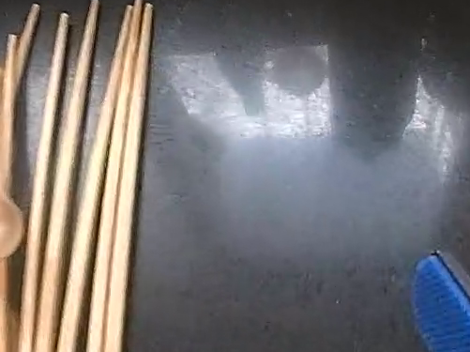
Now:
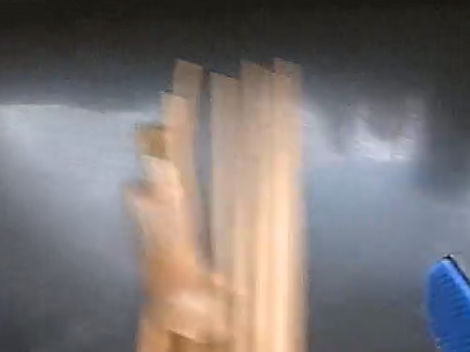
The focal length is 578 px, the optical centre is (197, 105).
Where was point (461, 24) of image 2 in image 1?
out of view
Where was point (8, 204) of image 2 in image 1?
out of view
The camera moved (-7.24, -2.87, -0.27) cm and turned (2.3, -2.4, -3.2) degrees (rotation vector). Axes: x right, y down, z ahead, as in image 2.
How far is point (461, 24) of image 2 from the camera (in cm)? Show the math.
In image 1: out of view, so can't triangulate
Depth by eye ≈ 33.5 cm
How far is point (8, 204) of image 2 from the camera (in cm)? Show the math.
In image 1: out of view, so can't triangulate
Depth by eye ≈ 32.4 cm
